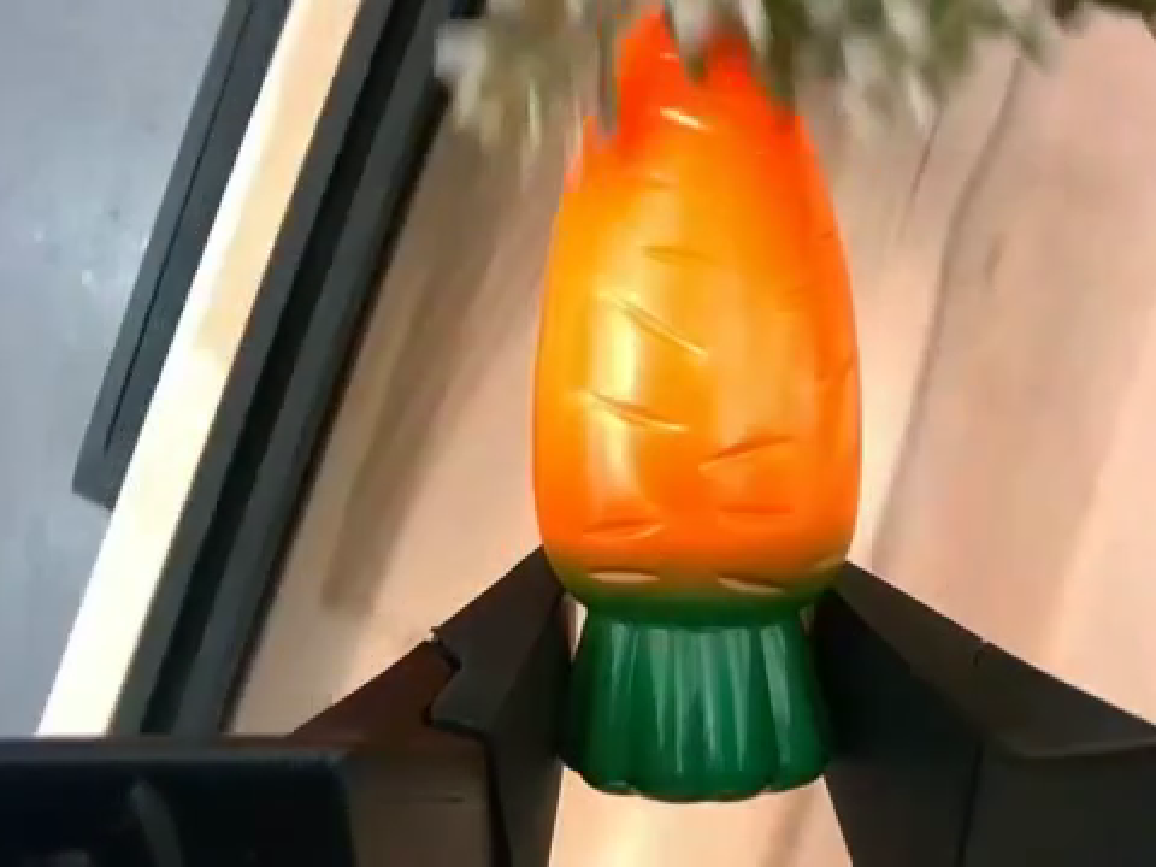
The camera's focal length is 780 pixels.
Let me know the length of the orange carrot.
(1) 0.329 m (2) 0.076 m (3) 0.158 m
2
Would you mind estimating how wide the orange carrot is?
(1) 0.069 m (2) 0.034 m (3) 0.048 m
2
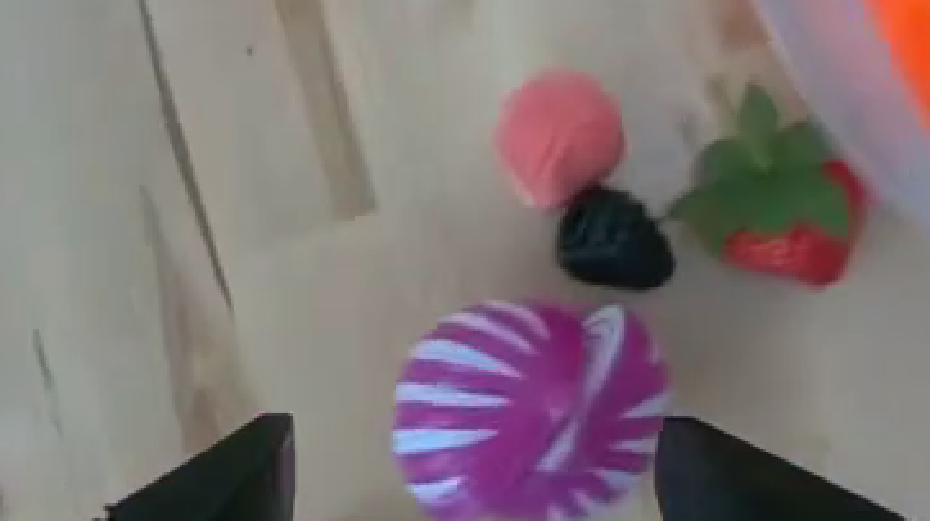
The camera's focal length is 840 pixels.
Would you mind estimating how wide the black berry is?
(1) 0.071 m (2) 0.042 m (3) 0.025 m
3
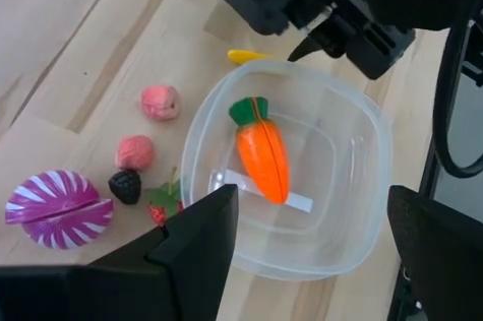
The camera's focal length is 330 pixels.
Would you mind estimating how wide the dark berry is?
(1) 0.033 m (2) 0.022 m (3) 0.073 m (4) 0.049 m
2
